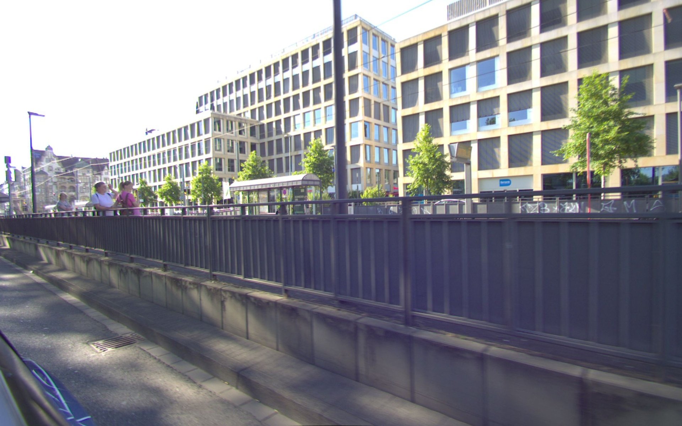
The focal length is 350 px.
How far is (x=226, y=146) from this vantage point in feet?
228

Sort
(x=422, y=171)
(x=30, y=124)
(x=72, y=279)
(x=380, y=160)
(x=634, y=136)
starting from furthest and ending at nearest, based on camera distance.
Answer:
(x=380, y=160) > (x=422, y=171) > (x=634, y=136) > (x=30, y=124) > (x=72, y=279)

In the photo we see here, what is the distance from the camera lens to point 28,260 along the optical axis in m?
11.4

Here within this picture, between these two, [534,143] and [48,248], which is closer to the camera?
[48,248]

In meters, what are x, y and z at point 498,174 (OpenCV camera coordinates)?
(15.33, -3.41, 33.27)

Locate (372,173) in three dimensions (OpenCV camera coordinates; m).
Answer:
(6.07, -6.18, 59.31)

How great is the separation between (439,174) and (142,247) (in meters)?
28.2

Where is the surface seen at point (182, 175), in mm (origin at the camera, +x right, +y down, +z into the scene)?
(-26963, -6254, 62482)

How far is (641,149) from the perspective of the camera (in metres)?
22.4

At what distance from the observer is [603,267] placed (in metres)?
1.87

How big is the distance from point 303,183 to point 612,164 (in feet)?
68.9

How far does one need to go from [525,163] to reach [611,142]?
36.4ft

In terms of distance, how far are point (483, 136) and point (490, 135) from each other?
0.71m

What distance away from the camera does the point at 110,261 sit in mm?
6727

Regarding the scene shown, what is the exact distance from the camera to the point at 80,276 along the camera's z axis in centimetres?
798

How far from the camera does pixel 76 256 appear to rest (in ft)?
26.6

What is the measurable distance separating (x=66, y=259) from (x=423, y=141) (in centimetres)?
2775

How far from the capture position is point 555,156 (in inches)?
982

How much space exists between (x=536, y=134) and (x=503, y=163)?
3496 millimetres

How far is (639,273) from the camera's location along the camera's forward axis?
5.77 ft

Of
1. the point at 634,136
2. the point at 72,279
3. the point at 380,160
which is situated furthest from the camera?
the point at 380,160

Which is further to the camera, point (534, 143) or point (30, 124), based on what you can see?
point (534, 143)

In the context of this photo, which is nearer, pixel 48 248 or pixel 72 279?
pixel 72 279
